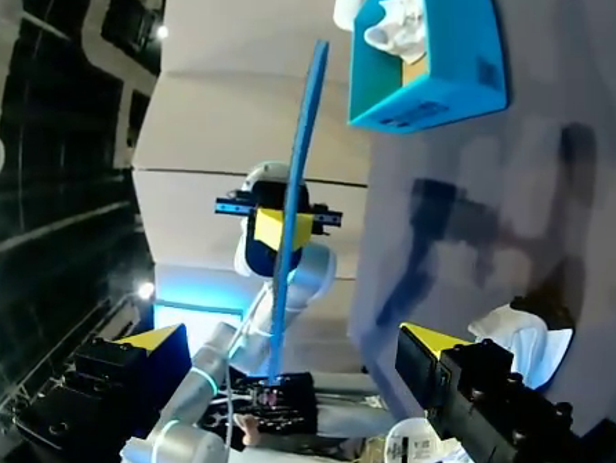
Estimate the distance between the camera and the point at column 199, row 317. Looks like 1.9 m.
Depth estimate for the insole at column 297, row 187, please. 0.2 m or so.
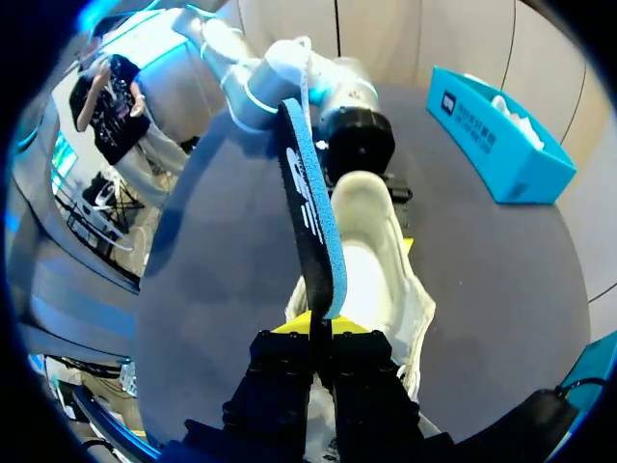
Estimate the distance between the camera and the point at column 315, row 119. Looks like 0.4 m.
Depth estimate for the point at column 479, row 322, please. 0.2 m or so.
